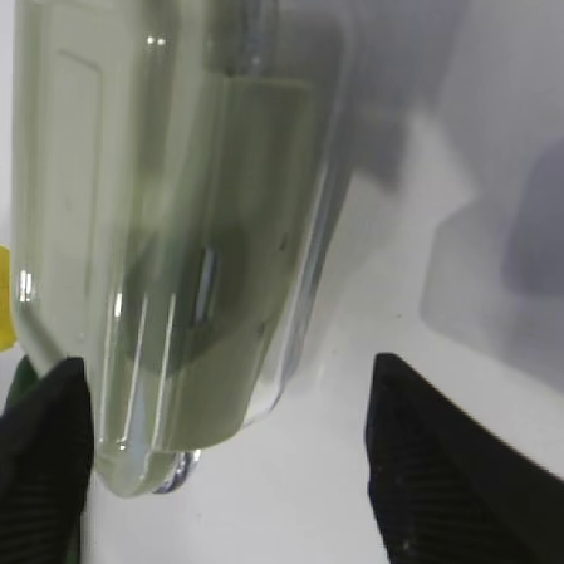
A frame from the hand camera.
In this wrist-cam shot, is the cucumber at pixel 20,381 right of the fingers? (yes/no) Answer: No.
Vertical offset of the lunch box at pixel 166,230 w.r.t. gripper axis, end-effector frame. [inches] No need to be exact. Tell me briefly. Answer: Just 1 inch up.
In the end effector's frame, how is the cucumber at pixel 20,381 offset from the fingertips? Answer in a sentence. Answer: Shift 0.103 m to the left, 0.112 m down and 0.171 m forward.
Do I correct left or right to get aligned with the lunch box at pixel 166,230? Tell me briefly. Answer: I'd say left.
